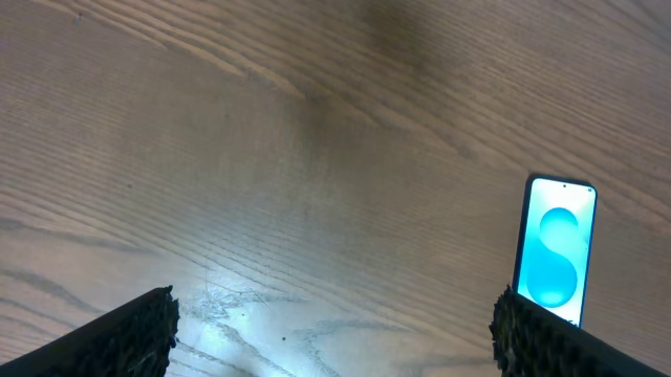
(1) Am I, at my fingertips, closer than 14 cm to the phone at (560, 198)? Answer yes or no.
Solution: No.
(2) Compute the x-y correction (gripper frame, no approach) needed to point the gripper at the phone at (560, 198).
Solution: Right by 22.7 cm / down by 8.9 cm.
